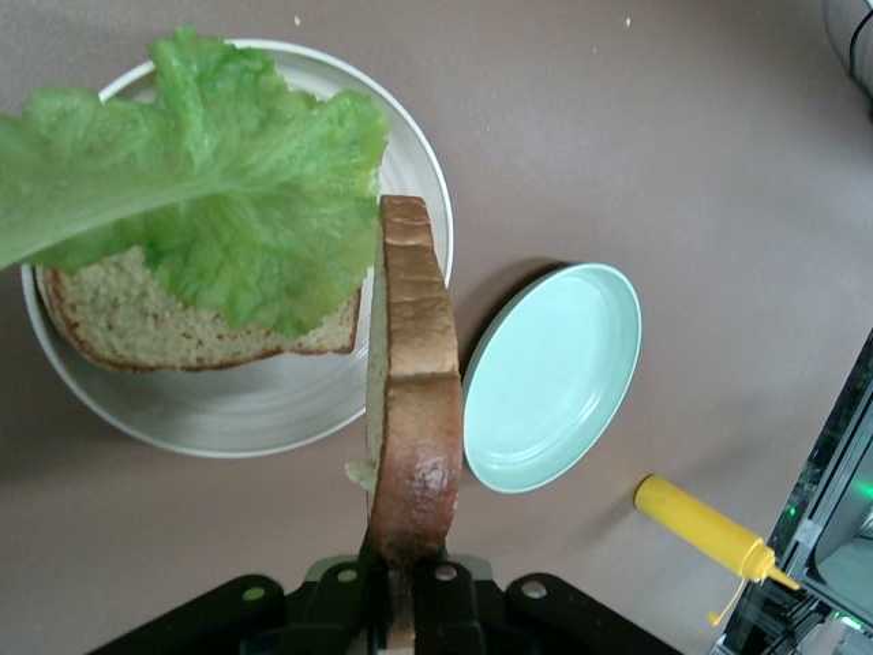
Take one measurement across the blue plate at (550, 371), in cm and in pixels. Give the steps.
Real span: about 19.7 cm
Edges: (484, 482), (613, 267)
Span in pixels = sqrt((613 - 484)^2 + (482 - 267)^2) = 251 px
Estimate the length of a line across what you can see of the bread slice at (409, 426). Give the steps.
Real span: about 8.0 cm
Edges: (393, 565), (432, 242)
Span in pixels = sqrt((432 - 393)^2 + (565 - 242)^2) = 325 px
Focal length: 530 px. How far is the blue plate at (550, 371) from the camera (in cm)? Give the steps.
Distance = focal length * real span / span in pixels = 530 * 19.7 / 251 = 41.6 cm
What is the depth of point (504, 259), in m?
0.375
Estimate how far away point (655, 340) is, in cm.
54.3
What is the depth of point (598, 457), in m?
0.563
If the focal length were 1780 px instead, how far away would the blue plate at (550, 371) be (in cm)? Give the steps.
Distance = focal length * real span / span in pixels = 1780 * 19.7 / 251 = 139.7 cm
